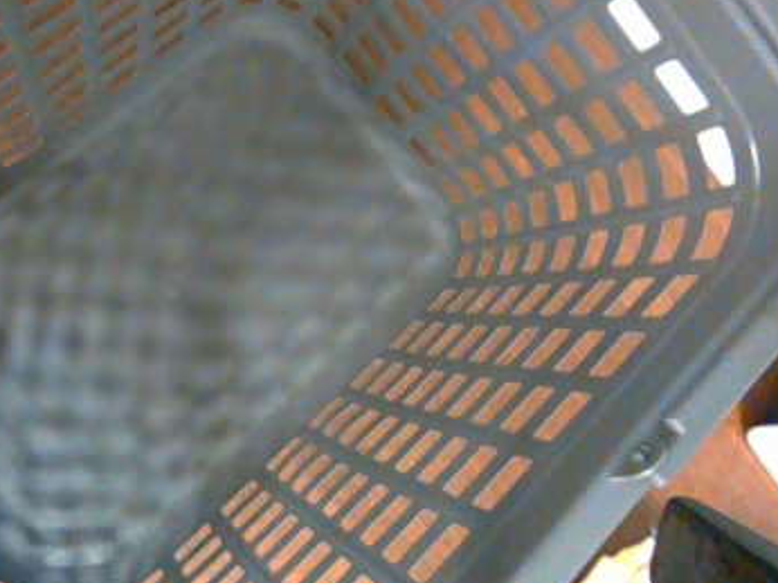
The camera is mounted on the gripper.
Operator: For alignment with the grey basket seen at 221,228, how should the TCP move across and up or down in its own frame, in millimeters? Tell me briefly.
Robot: Move 51 millimeters to the left and 101 millimeters down.
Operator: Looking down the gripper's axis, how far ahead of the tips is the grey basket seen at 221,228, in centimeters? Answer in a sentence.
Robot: Along the tool axis, the grey basket seen at 221,228 sits beyond the tool tip by 36.5 centimeters.
